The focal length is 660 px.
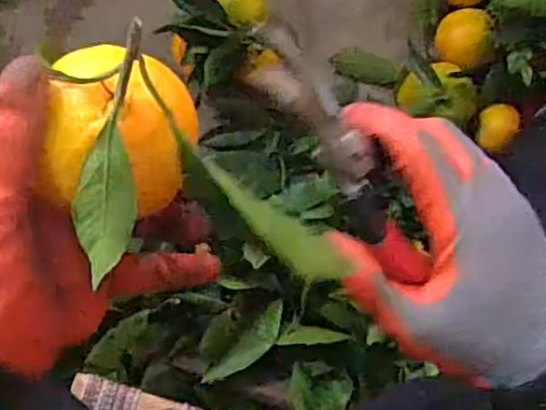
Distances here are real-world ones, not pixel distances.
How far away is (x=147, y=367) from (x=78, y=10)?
1.224 ft

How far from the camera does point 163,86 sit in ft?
0.842

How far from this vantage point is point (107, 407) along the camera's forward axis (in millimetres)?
474

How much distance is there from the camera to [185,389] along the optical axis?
647mm

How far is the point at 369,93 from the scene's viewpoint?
2.392 ft

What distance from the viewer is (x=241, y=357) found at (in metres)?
0.670

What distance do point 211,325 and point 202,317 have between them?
0.044ft

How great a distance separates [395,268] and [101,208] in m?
0.125

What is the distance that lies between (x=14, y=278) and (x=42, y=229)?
0.025 m

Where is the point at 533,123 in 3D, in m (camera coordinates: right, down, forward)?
(0.254, -0.080, 0.654)

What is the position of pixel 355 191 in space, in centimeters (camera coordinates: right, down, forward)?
(3.3, -0.6, 27.0)

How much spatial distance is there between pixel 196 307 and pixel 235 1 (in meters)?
0.307

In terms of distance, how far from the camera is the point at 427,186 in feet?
0.922

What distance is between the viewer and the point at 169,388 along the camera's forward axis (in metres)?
0.642

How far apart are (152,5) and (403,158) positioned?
1.630ft

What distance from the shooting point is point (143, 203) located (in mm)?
270

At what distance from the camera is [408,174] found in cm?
28.5

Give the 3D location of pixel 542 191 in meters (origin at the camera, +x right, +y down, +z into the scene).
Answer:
(0.257, -0.013, 0.642)
